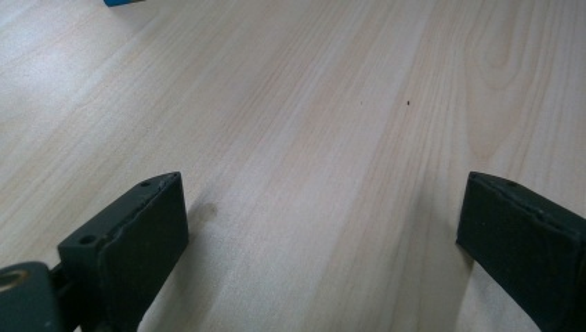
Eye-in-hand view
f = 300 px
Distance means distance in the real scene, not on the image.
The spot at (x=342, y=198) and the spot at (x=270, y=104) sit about 4.9 cm from each other.
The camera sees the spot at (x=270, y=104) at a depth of 12.3 cm.
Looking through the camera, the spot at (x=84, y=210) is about 10.1 cm away.
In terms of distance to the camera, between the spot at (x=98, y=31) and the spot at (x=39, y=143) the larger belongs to the spot at (x=98, y=31).
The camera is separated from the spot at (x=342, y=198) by 10.5 cm.
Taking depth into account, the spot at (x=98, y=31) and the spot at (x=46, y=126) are 5.6 cm apart.
